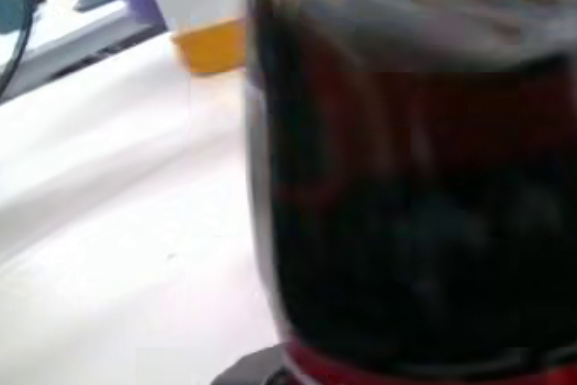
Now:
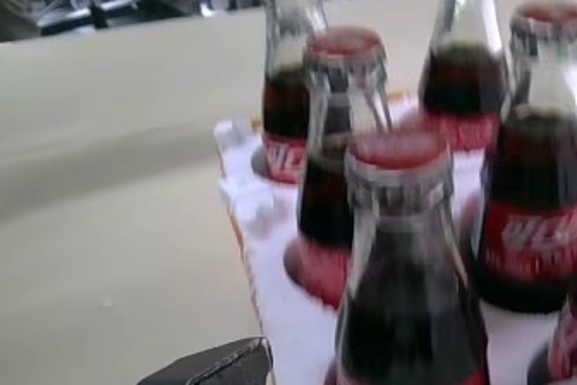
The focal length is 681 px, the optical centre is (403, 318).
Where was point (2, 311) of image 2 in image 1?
[57, 305]
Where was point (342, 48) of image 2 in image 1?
out of view
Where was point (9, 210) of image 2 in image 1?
[37, 224]
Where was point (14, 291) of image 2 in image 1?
[64, 284]
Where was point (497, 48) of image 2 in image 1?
out of view
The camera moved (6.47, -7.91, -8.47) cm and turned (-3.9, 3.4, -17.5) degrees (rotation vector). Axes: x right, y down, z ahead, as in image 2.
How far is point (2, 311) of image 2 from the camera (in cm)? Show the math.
Same point in image 1: (57, 305)
Lens distortion: too large to triangulate
Estimated depth ≈ 40.8 cm
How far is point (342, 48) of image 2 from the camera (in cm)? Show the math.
Same point in image 1: out of view, so can't triangulate
Estimated depth ≈ 22.7 cm
